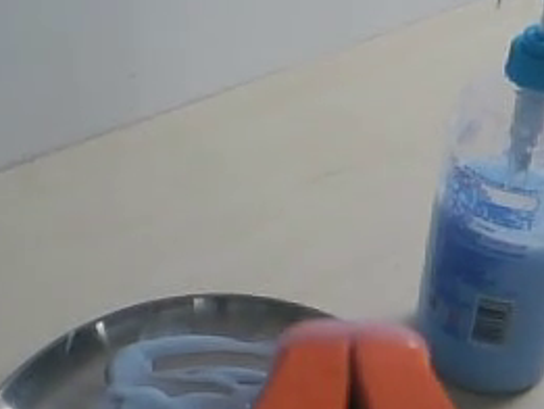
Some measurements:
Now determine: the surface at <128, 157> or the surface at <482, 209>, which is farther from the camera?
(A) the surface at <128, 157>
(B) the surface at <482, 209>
A
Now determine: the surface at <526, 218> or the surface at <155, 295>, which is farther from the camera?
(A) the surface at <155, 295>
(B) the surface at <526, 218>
A
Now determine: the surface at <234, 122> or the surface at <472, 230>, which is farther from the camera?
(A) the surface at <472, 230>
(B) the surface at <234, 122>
B
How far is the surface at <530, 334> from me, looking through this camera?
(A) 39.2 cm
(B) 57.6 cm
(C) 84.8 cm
B
